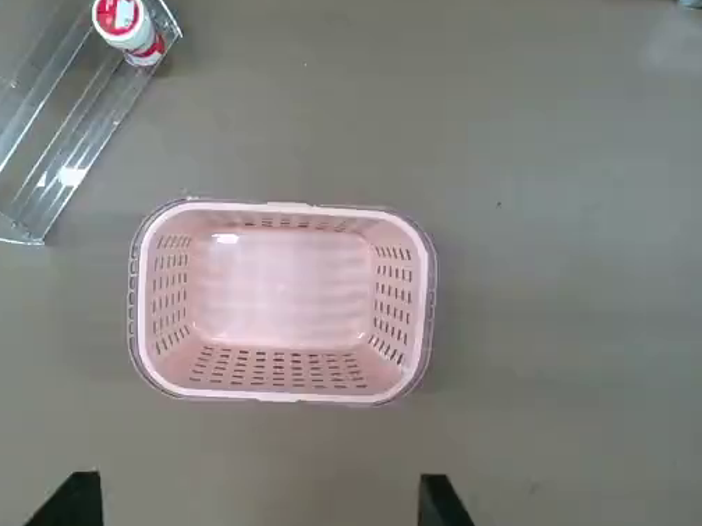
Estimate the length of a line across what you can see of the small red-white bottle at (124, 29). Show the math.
Physical size ≈ 5.2 cm
Edges: (106, 41), (149, 15)
Apparent size = √((149 − 106)² + (41 − 15)²) = 50 px
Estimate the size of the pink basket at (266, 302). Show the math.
Physical size ≈ 29.7 cm
Edges: (130, 296), (432, 308)
Apparent size = √((432 − 130)² + (308 − 296)²) = 302 px
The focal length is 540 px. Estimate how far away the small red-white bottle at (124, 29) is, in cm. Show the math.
Distance = focal length × physical size ÷ apparent size = 540 × 5.2 ÷ 50 = 56.2 cm
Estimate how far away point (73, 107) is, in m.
0.664
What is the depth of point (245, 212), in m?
0.536
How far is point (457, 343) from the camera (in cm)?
72.0
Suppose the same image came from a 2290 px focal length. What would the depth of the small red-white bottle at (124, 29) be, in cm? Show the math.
Distance = focal length × physical size ÷ apparent size = 2290 × 5.2 ÷ 50 = 238.2 cm
